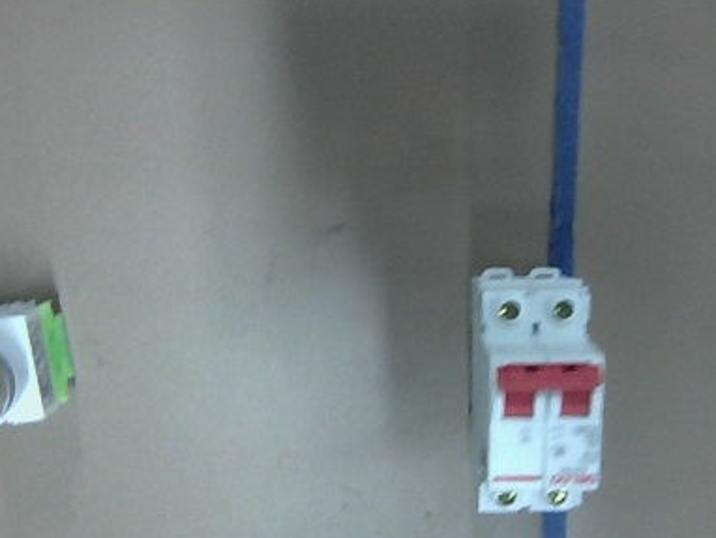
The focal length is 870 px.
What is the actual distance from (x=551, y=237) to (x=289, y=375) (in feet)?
0.366

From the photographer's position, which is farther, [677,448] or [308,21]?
[677,448]

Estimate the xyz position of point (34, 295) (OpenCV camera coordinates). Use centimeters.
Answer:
(-11.9, 1.0, 32.7)

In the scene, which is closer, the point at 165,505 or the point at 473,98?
the point at 473,98

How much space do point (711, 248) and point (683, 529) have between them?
0.114 meters

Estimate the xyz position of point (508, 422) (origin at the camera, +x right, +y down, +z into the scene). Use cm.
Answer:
(4.7, 4.8, 26.8)

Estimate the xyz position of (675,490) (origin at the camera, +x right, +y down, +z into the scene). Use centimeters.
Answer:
(12.6, 8.8, 33.4)

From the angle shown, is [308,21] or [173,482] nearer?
[308,21]

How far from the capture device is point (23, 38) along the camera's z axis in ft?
1.025

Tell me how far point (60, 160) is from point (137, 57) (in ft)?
0.151

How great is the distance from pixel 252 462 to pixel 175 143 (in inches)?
4.86

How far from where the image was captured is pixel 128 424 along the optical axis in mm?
334

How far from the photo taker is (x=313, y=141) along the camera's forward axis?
12.46 inches

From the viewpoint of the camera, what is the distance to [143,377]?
1.086ft

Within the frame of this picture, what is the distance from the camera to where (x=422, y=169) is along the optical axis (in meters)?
0.317

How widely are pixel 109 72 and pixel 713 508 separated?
283mm

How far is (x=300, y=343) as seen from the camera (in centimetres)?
32.8

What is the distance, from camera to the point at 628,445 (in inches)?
13.04

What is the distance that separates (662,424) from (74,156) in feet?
0.794

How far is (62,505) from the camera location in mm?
339

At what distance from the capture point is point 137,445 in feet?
1.100
